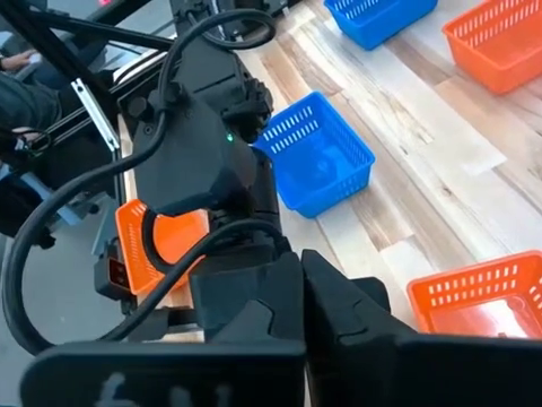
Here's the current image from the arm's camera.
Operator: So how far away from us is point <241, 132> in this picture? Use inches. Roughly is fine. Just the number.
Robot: 11
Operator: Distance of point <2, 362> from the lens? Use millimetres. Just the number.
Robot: 1747
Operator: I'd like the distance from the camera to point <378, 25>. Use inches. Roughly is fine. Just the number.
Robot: 22
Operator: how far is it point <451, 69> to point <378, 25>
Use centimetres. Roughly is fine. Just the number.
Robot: 13
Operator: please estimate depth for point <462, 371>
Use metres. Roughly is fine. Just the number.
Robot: 0.03
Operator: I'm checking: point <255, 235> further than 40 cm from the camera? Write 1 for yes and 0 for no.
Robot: 0
